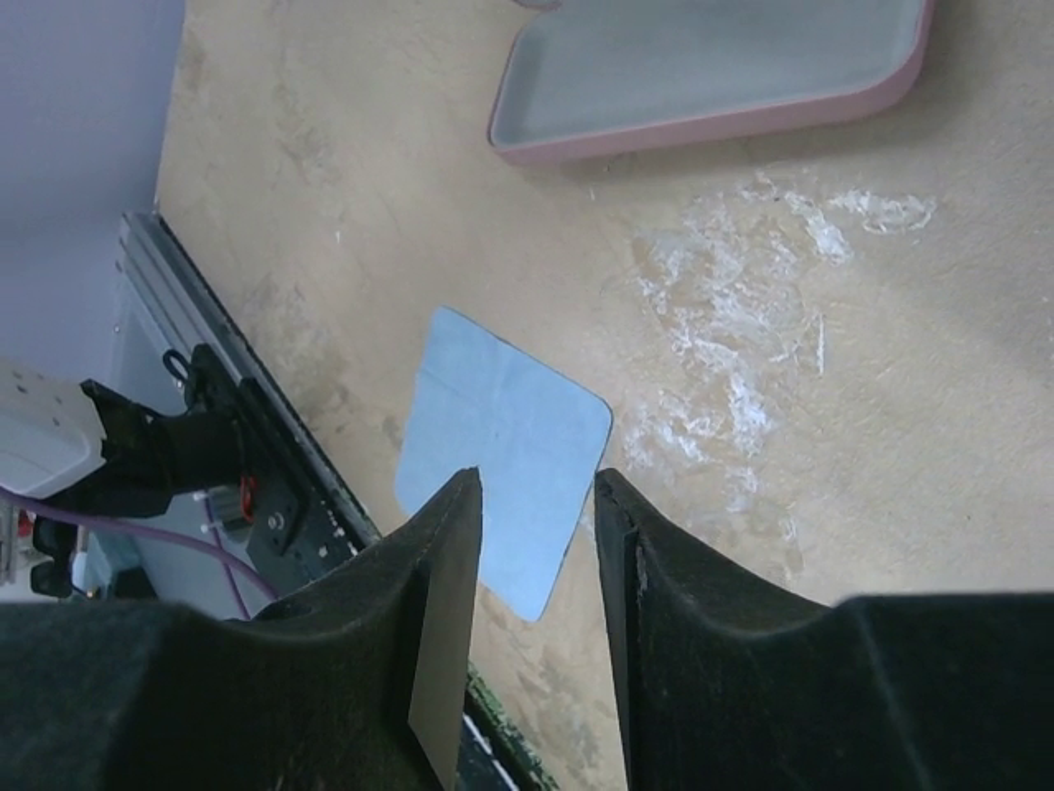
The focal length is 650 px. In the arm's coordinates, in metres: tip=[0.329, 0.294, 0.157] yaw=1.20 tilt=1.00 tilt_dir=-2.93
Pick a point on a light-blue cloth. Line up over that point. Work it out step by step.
Light-blue cloth: at (499, 412)
Spot straight below the gripper: (769, 412)
Error right in the image: about -0.148 m
Error up in the image: about -0.011 m
Image right, in the arm's axes = (cos(yaw), sin(yaw)) = (cos(1.20), sin(1.20)) = (0.362, 0.932)
Image up, in the arm's axes = (-sin(yaw), cos(yaw)) = (-0.932, 0.362)
Move = error right * image right + error up * image up = -0.148 * (0.362, 0.932) + (-0.011) * (-0.932, 0.362) = (-0.043, -0.142) m
Goal = tip + move = (0.329, 0.294) + (-0.043, -0.142) = (0.286, 0.152) m
Length of the move = sqrt((-0.043)^2 + (-0.142)^2) = 0.148 m
Lined up already (within 0.02 m)? 0.148 >= 0.02, so no
